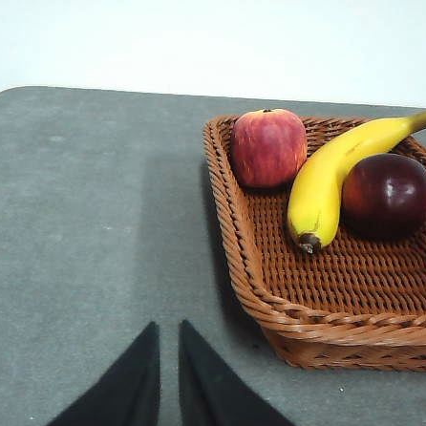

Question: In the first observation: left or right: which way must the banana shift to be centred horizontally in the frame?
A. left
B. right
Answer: A

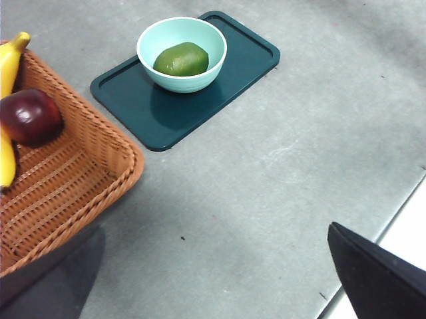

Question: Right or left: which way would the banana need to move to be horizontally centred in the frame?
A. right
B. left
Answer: A

